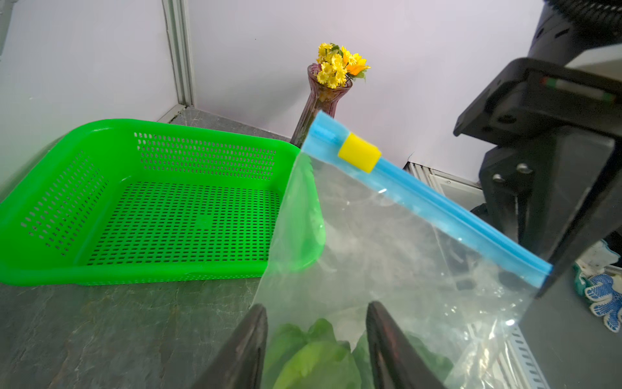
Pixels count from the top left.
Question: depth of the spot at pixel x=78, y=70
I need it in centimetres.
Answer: 34.8

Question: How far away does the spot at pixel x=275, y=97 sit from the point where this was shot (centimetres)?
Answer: 61.6

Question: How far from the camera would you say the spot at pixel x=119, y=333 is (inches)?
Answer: 10.7

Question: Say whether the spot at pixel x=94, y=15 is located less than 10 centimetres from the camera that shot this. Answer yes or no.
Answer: No.

